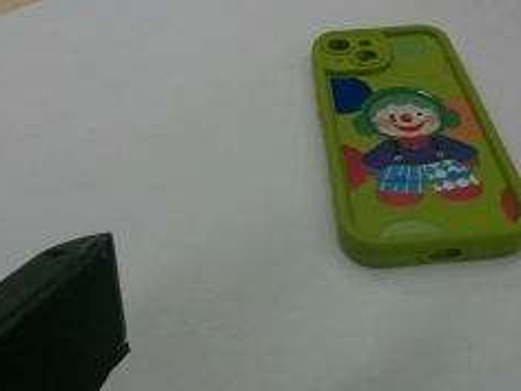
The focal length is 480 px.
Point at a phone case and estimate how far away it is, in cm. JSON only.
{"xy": [433, 203], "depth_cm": 18.9}
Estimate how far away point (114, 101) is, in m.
0.256
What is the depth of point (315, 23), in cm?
30.4
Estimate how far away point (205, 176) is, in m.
0.216
